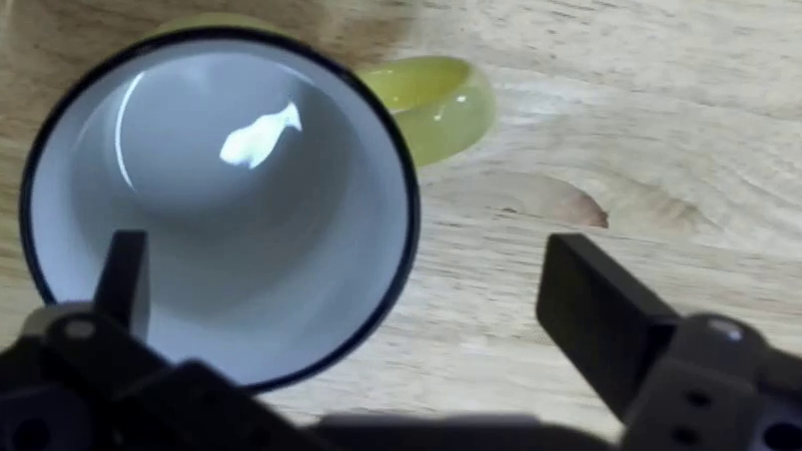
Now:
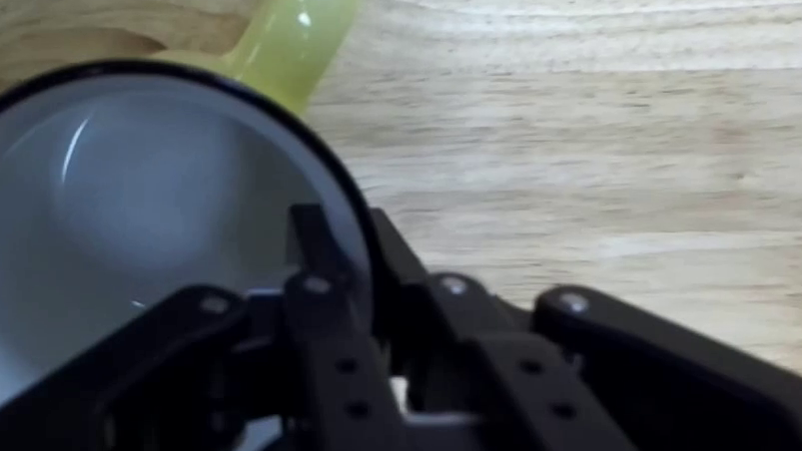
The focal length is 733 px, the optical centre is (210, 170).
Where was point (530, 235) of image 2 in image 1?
out of view
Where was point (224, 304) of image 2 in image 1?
on the gripper
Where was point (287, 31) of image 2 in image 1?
moved
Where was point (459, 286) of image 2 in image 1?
on the gripper
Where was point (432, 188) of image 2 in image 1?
hidden
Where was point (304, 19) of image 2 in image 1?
moved
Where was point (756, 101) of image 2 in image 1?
out of view
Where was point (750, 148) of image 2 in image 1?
out of view
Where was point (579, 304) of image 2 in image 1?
on the gripper
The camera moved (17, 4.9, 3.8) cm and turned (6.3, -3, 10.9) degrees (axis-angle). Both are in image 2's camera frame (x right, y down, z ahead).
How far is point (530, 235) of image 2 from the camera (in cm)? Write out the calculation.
Same point in image 1: out of view, so can't triangulate
Estimated depth ≈ 23.5 cm
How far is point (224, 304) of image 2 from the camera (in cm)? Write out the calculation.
Same point in image 1: it moves with the camera, so can't triangulate
Estimated depth ≈ 12.0 cm
